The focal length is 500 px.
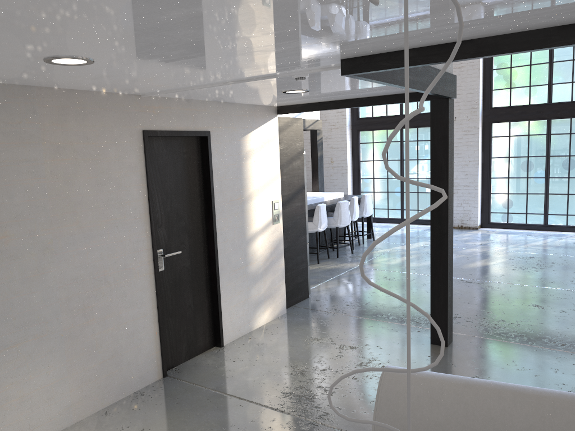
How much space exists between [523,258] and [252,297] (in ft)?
15.7

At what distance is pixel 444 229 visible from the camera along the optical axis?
14.3 feet

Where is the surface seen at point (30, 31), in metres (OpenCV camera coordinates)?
(-0.93, -0.70, 1.80)

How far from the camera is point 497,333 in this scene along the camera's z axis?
15.7 feet

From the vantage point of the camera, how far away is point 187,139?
431cm

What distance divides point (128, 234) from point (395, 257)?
5365 millimetres

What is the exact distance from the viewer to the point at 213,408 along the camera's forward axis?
359 centimetres

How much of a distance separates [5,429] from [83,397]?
1.75 ft

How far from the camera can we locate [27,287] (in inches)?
124

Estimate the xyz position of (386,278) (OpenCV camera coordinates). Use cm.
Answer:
(138, 76, 694)

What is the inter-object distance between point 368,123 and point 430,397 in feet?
33.4

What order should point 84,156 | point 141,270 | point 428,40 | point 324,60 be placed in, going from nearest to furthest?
1. point 428,40
2. point 324,60
3. point 84,156
4. point 141,270

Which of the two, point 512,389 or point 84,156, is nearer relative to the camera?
point 512,389

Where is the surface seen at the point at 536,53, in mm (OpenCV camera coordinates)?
(4854, -3308, 9705)

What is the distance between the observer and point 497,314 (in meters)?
5.28

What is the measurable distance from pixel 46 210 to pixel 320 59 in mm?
1992

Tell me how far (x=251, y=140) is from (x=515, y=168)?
728 cm

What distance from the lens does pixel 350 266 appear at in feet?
25.2

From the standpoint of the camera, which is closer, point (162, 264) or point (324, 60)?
point (324, 60)

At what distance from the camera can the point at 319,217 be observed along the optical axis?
25.9 ft

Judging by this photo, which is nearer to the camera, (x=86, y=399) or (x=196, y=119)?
(x=86, y=399)

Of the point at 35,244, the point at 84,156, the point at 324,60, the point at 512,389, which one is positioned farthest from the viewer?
the point at 84,156

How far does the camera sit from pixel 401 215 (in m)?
11.7
